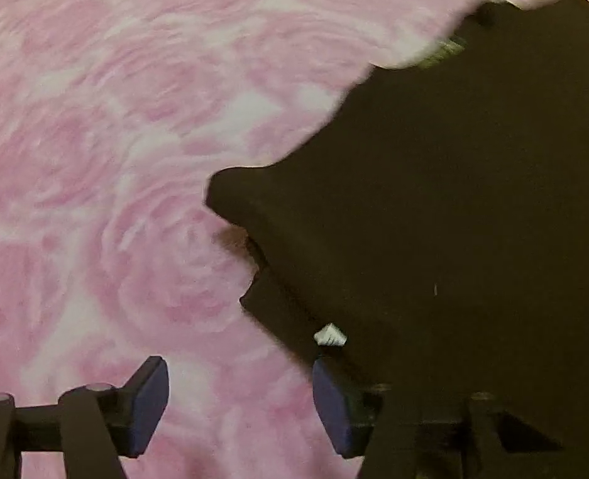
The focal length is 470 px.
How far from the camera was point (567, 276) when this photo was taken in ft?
0.814

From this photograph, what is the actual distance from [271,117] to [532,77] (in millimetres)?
221

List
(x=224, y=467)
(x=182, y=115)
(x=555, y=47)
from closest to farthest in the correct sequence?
1. (x=224, y=467)
2. (x=182, y=115)
3. (x=555, y=47)

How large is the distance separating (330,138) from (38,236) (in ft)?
0.624

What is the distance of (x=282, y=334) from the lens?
0.755 feet

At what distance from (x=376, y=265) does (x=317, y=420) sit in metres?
0.087

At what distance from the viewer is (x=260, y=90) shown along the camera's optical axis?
31.0 cm

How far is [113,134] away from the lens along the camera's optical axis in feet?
0.950

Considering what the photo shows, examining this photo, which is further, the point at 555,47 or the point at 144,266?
the point at 555,47

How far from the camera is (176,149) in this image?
0.284 m

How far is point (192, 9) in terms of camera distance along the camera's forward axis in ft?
1.162

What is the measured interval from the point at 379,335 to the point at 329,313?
0.089ft

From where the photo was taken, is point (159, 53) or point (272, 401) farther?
point (159, 53)

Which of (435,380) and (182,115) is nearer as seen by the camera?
(435,380)

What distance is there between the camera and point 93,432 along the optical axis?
0.247 ft

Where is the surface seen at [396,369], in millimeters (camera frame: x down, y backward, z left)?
(61, -212, -50)

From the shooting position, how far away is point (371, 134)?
28.9cm

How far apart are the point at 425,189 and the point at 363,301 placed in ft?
0.280

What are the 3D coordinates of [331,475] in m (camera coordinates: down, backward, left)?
(0.110, -0.197, -0.019)

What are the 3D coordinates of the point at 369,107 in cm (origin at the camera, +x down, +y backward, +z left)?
(-8.7, -29.8, -5.1)

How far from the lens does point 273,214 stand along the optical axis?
0.244 meters

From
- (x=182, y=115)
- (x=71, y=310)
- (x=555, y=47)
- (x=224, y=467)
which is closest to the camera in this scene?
(x=224, y=467)

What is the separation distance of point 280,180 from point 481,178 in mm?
128
